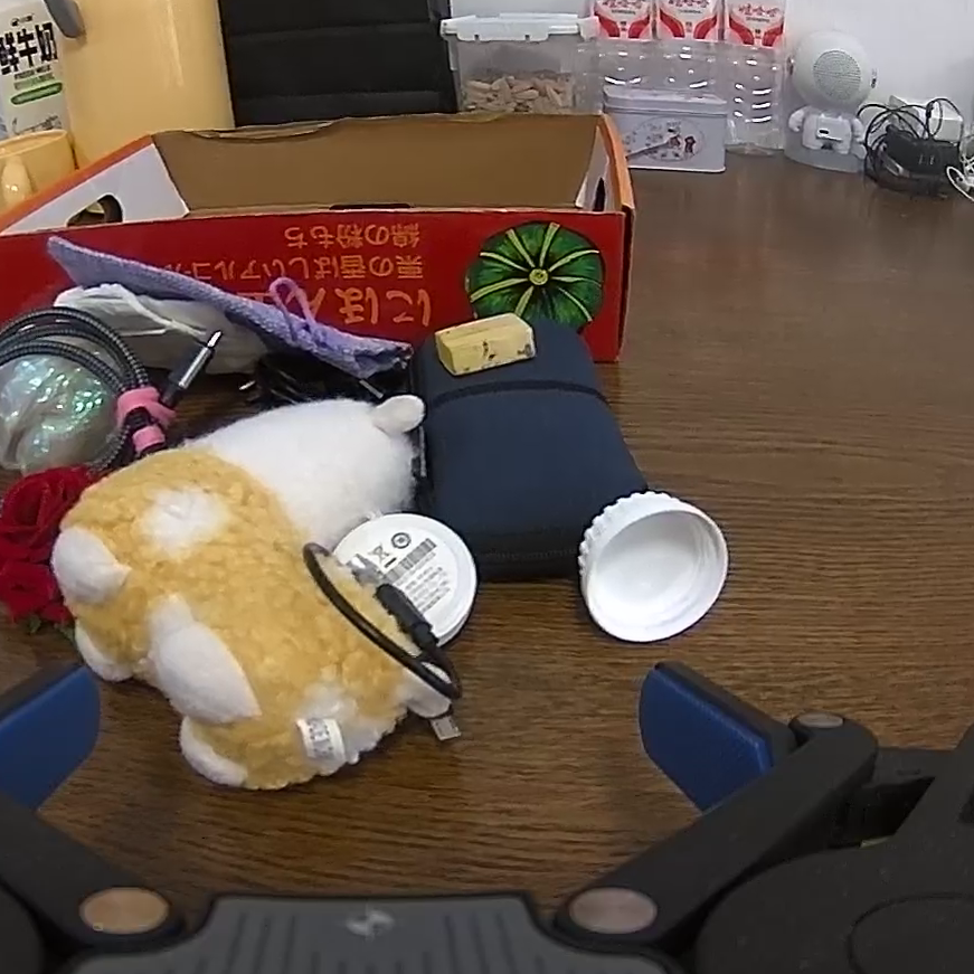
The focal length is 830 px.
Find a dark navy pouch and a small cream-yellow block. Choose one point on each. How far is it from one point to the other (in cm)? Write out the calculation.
Dark navy pouch: at (529, 457), depth ≈ 25.4 cm
Small cream-yellow block: at (492, 342), depth ≈ 29.4 cm
Offset across the image ≈ 4.2 cm
Depth offset = 29.4 - 25.4 = 4.0 cm
Straight-line distance = sqrt(offset across the image^2 + depth offset^2) = sqrt(4.2^2 + 4.0^2) = 5.8 cm
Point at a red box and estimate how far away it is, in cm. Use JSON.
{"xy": [393, 220], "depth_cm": 33.8}
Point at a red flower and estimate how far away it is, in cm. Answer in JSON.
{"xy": [13, 569], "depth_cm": 23.8}
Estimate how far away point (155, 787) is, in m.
0.196
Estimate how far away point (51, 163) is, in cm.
60.8
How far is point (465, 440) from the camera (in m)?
0.266
